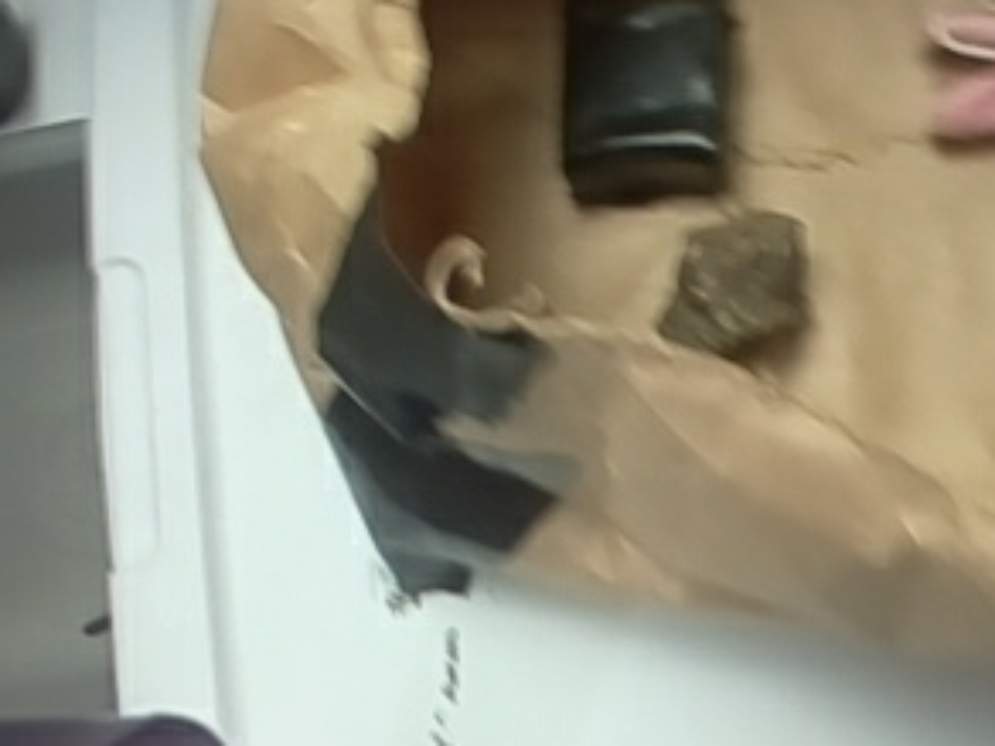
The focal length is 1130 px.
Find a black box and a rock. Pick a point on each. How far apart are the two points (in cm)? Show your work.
Black box: at (649, 90), depth ≈ 27.1 cm
Rock: at (734, 281), depth ≈ 25.6 cm
Difference in the image plane ≈ 5.1 cm
Depth difference = 27.1 - 25.6 = 1.5 cm
Total distance = √(difference in the image plane² + depth difference²) = √(5.1² + 1.5²) = 5.3 cm
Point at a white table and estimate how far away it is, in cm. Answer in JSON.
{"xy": [741, 737], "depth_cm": 26.8}
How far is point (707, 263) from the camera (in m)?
0.258
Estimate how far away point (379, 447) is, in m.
0.219
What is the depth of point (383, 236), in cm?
16.5
